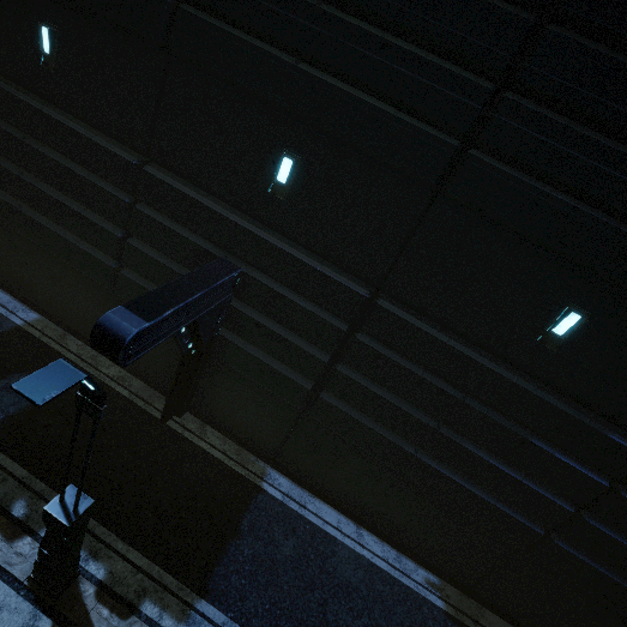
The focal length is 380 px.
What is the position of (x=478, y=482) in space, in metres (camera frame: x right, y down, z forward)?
(3.68, 3.76, 8.82)

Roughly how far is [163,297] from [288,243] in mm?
2927

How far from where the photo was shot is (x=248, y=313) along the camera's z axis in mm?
9033

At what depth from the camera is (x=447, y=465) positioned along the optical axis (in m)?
8.93

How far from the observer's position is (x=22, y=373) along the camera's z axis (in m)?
9.69

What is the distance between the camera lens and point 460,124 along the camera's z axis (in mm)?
6289

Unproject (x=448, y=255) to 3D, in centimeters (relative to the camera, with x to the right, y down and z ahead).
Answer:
(257, -111, 735)

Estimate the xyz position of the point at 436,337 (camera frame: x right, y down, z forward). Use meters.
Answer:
(2.48, 0.47, 7.82)

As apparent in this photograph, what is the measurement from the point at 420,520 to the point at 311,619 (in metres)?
3.47

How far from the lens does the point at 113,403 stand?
10.2 m

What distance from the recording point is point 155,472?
363 inches

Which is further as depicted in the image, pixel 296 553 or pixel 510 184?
pixel 296 553

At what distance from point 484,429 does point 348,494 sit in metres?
4.21

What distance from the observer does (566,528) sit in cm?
865

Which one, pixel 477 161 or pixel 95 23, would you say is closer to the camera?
pixel 477 161

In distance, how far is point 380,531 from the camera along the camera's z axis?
10.7 meters

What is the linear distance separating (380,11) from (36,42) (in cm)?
775

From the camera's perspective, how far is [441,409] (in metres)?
8.41

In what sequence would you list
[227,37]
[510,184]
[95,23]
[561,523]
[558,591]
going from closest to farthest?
1. [510,184]
2. [227,37]
3. [95,23]
4. [561,523]
5. [558,591]

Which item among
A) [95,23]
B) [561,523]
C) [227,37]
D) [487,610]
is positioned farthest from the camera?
[487,610]

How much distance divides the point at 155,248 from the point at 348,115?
5611 millimetres

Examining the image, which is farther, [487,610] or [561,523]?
[487,610]

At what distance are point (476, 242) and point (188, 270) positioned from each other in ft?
21.1
